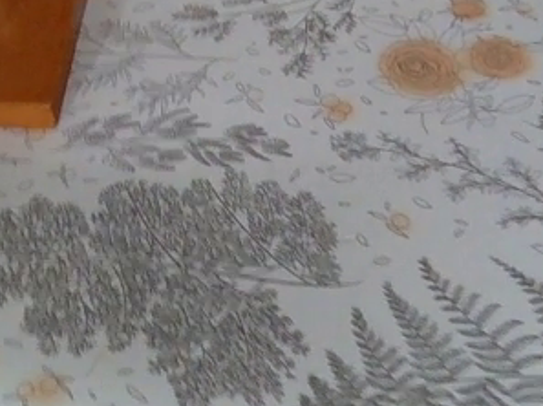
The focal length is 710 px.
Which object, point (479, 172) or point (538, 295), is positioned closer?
point (538, 295)

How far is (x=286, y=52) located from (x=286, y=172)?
0.250ft

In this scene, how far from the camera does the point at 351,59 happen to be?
1.204 feet

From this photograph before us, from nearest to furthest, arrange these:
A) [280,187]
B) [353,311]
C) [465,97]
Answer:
[353,311] < [280,187] < [465,97]

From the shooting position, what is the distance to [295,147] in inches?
13.18

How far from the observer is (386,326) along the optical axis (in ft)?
0.949

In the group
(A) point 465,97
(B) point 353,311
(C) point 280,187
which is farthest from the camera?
(A) point 465,97

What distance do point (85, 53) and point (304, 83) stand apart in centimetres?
11.5

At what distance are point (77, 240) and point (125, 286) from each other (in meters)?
0.031

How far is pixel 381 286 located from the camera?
298 mm

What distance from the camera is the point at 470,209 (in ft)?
1.052

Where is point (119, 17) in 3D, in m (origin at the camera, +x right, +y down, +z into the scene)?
(-0.083, -0.101, 0.376)

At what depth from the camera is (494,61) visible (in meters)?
0.370

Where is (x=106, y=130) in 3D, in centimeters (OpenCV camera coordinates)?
(-7.9, -3.4, 33.4)

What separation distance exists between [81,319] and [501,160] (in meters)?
0.199

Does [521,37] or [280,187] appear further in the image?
[521,37]

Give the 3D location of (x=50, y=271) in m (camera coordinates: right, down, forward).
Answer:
(-0.092, 0.029, 0.293)

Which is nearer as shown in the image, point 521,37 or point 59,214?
point 59,214

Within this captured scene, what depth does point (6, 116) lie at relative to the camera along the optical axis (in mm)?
326

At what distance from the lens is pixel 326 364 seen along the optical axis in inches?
11.00

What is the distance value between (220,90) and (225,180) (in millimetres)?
54

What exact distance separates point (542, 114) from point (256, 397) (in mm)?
194

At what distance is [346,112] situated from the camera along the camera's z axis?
347mm
